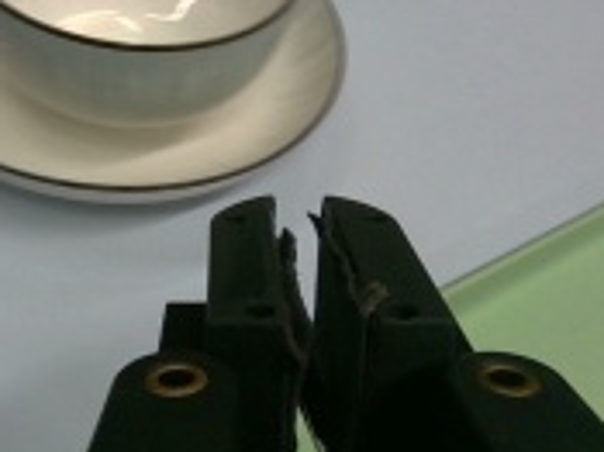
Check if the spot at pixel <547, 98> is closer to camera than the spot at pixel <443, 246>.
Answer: No.
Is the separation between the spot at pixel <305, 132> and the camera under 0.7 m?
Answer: Yes.
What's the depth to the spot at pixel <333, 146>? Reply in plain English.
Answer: Estimated at 0.309 m.
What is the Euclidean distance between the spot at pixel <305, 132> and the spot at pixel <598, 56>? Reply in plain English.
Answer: I'd say 0.204 m.
